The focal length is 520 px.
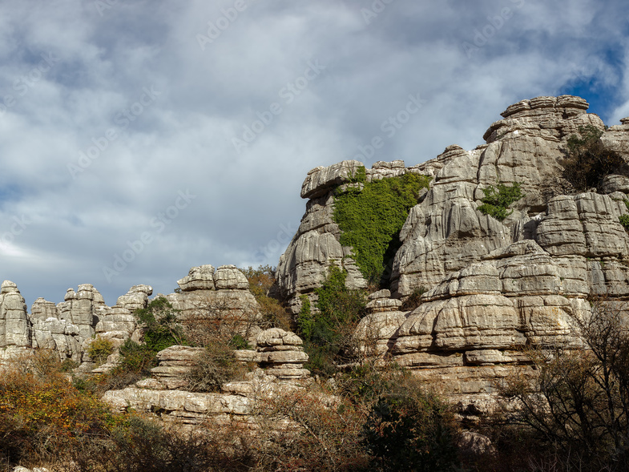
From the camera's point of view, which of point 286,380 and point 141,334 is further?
point 141,334

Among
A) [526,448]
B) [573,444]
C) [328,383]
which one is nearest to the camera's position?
[573,444]

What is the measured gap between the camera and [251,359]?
19.1 metres

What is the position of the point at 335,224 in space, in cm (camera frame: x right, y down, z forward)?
(122, -65, 3044)

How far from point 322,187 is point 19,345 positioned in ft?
61.6

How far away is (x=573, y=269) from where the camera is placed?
21.3 metres

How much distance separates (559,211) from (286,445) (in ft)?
55.0

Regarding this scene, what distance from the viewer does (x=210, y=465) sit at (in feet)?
35.8

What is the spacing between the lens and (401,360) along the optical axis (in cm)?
2011

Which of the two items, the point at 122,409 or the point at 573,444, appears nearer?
the point at 573,444

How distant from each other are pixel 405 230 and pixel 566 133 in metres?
11.7

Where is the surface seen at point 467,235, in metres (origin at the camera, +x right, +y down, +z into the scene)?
(7.49, -0.04, 25.50)

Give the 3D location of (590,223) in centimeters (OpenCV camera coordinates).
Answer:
(1191, -55, 2237)

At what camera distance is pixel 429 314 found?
2059 cm

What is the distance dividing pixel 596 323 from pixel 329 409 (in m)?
6.75

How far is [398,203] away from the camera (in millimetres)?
31345

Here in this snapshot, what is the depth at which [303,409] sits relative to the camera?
12828 mm

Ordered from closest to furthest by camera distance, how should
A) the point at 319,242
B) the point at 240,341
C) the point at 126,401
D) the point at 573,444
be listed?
the point at 573,444
the point at 126,401
the point at 240,341
the point at 319,242

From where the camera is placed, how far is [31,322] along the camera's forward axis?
32167 millimetres

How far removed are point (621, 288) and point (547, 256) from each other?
11.2ft

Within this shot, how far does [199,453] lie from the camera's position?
11.0 meters

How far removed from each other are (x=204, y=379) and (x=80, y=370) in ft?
47.4

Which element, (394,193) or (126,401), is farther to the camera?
(394,193)
